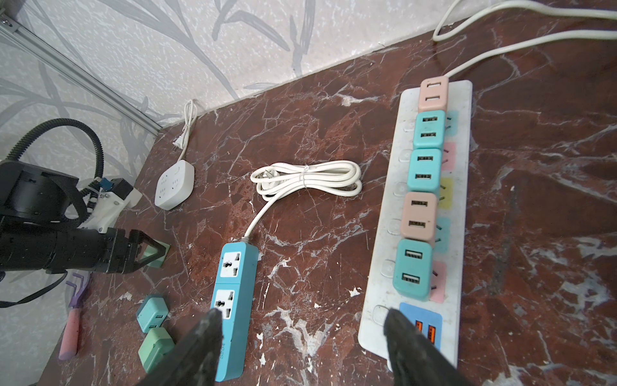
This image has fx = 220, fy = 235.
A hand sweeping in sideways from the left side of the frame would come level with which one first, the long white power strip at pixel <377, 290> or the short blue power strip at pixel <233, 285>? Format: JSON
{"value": "the short blue power strip"}
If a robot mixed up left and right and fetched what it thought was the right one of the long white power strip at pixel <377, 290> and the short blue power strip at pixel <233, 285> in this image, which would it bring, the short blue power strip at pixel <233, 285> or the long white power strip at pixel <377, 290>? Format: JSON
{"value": "the short blue power strip"}
